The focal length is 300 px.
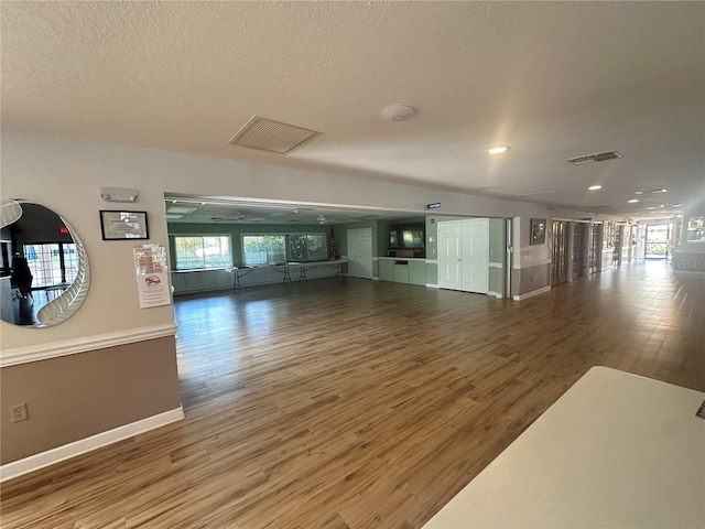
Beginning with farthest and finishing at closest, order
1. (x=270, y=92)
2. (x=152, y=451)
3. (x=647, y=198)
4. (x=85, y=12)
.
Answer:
(x=647, y=198) → (x=152, y=451) → (x=270, y=92) → (x=85, y=12)

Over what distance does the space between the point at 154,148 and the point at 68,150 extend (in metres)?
0.54

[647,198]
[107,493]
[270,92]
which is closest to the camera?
[270,92]

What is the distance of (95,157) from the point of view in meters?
2.28

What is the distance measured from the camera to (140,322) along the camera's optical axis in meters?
2.50

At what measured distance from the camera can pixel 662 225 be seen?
17281mm

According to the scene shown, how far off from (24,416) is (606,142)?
4998 millimetres

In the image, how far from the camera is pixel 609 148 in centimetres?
268

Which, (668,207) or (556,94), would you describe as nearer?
(556,94)

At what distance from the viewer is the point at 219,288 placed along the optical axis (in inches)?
389

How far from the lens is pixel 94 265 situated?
2312 millimetres

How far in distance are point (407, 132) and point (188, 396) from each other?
3274 mm

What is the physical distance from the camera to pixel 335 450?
2.23m

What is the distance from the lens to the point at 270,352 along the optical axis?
13.9 ft

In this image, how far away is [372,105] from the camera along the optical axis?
175 centimetres

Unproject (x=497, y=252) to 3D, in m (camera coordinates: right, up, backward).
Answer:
(3.61, 0.29, -7.37)

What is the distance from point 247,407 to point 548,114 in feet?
11.2

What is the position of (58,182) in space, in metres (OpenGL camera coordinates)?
(-2.15, 0.60, -2.17)

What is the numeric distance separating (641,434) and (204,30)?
7.10ft

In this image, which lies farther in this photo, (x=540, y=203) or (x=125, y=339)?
(x=540, y=203)

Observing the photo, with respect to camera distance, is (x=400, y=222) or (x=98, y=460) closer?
(x=98, y=460)

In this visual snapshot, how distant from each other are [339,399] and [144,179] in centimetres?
265

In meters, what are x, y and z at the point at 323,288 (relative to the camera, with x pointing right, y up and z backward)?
(-0.96, -0.78, -9.73)
